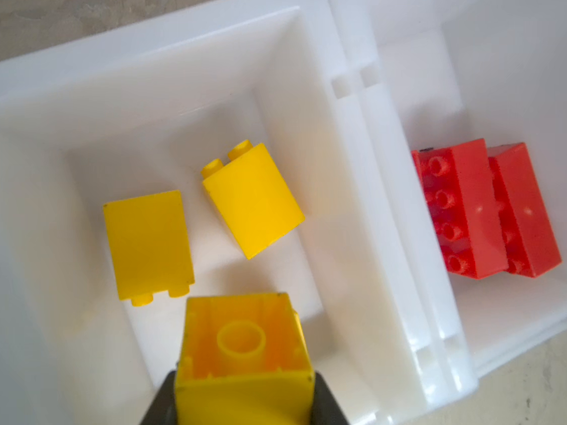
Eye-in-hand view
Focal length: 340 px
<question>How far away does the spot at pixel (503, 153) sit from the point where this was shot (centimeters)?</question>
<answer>18.5 cm</answer>
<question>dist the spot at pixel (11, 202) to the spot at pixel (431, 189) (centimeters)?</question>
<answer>18.6 cm</answer>
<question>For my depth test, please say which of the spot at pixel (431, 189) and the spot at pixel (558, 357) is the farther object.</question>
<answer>the spot at pixel (558, 357)</answer>
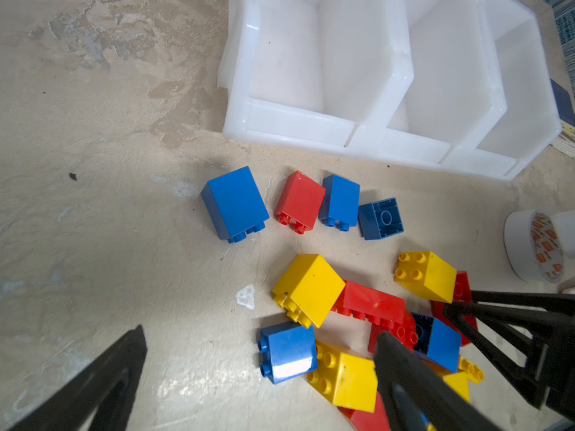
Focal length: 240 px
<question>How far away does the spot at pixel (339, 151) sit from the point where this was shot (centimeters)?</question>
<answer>20.9 cm</answer>
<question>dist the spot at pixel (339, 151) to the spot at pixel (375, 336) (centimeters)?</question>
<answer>15.7 cm</answer>
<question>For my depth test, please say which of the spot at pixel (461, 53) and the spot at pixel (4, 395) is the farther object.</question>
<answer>the spot at pixel (461, 53)</answer>
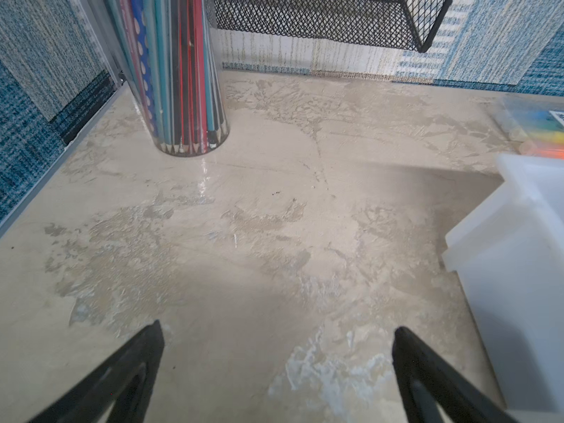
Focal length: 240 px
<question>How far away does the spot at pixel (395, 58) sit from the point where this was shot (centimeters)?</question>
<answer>37.1 cm</answer>
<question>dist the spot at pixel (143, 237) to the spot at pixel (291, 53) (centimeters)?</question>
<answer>33.3 cm</answer>
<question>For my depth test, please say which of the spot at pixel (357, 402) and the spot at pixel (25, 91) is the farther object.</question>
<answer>the spot at pixel (25, 91)</answer>
